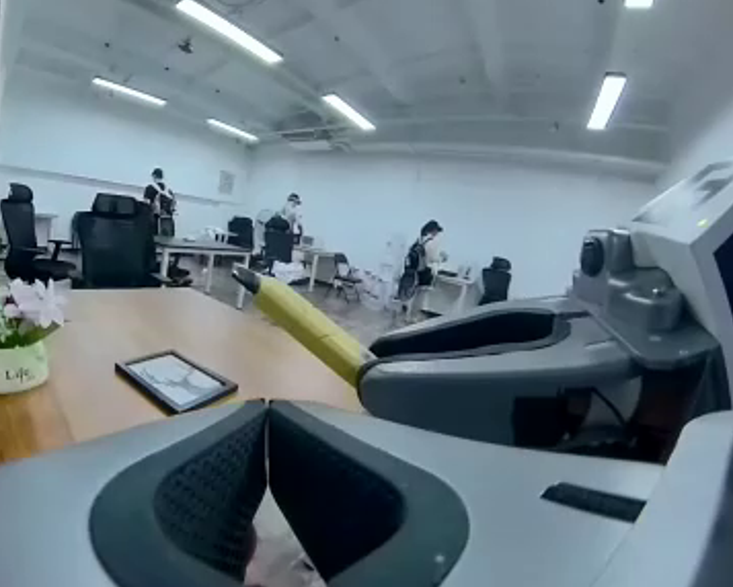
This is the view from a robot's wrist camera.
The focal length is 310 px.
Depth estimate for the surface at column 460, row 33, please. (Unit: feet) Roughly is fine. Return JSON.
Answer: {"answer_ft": 10}
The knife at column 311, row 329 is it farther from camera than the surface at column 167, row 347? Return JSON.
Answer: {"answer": false}
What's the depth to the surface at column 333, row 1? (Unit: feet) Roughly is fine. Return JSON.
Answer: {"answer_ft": 8}
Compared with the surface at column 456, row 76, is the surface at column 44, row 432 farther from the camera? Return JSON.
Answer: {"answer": false}
